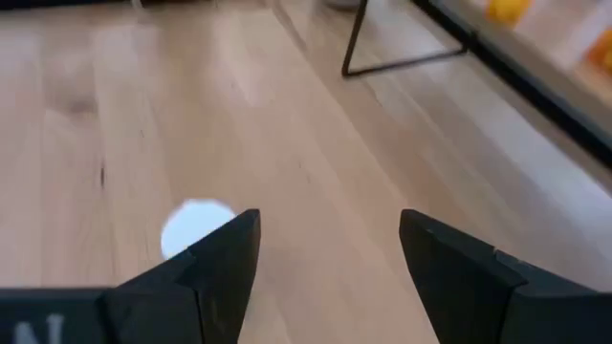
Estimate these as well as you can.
Please identify which of the spot at pixel x=566, y=114 and the spot at pixel x=176, y=142 is nearest the camera.
the spot at pixel x=176, y=142

Would you say the spot at pixel x=21, y=66 is behind the spot at pixel x=352, y=201, depth-wise, from the camera's view? (yes/no)
yes

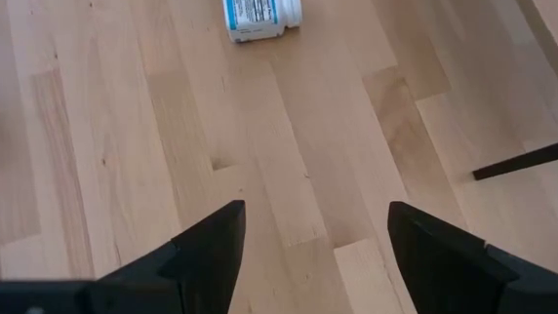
Please identify which of the spot at pixel x=290, y=34 and the spot at pixel x=231, y=273 is nearest the camera.
the spot at pixel x=231, y=273

Would you say the spot at pixel x=468, y=168 is behind the spot at pixel x=204, y=260, depth-wise, from the camera's view? (yes/no)
yes

